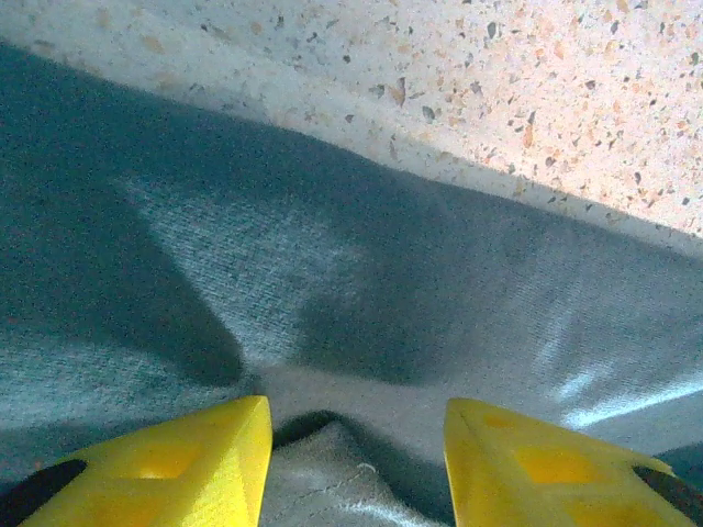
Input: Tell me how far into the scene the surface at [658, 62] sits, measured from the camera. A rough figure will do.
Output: about 5 inches
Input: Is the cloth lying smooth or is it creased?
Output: Creased, with visible folds.
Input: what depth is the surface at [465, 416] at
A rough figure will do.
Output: about 3 inches
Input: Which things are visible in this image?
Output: A blue-grey cloth, a pale speckled surface and two yellow gripper fingers are visible.
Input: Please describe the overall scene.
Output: A blue-grey cloth with soft folds lies across a pale surface speckled with brown and grey flecks. Two yellow gripper fingers reach in from the bottom of the view, with bunched material between them. Light and shadow fall unevenly across the cloth.
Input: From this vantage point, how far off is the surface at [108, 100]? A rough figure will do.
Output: about 3 inches
